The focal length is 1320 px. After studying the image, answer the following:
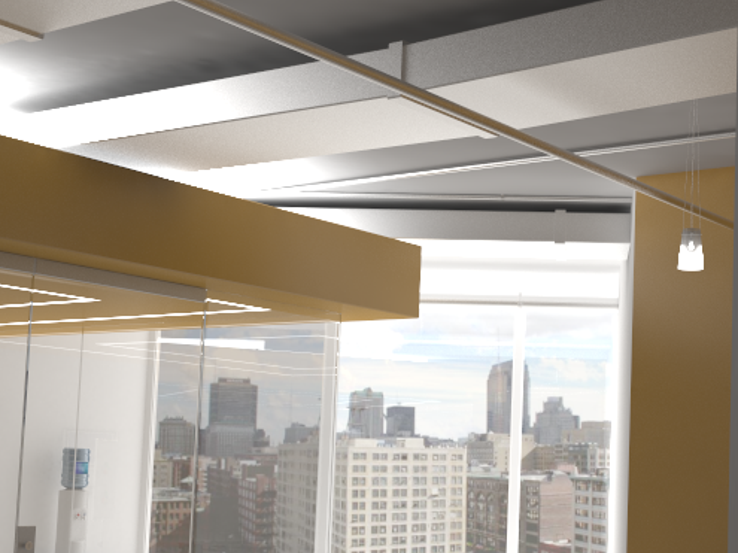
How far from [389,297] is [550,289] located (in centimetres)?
708

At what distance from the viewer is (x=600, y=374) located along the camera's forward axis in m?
19.5

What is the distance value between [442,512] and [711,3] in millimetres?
13833

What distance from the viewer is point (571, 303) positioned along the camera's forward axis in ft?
55.9

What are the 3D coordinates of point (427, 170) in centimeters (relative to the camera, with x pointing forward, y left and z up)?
(1180, -52, 94)

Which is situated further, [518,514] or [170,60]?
[518,514]

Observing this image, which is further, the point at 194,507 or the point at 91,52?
the point at 194,507

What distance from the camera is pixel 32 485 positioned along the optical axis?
9.80 metres

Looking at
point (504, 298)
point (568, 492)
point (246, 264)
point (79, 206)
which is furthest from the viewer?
point (568, 492)

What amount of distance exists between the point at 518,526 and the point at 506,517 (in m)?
0.22

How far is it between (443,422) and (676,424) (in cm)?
879

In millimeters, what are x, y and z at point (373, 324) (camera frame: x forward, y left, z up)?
(20128, -74, -728)

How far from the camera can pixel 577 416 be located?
1941 centimetres

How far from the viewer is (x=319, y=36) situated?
8.39 m

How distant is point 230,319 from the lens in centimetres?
1145

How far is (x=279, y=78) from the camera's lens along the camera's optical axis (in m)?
8.46

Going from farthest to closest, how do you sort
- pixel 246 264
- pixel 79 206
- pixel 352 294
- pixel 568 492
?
pixel 568 492 → pixel 352 294 → pixel 246 264 → pixel 79 206

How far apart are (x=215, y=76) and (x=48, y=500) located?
11.0 feet

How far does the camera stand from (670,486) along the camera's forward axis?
11.1 m

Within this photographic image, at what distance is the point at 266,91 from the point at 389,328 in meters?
11.8

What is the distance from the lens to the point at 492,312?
65.2ft

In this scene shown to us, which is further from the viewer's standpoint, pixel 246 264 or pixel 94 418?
pixel 246 264

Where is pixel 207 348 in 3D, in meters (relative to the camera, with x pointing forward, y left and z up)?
(11.22, 1.35, -0.61)
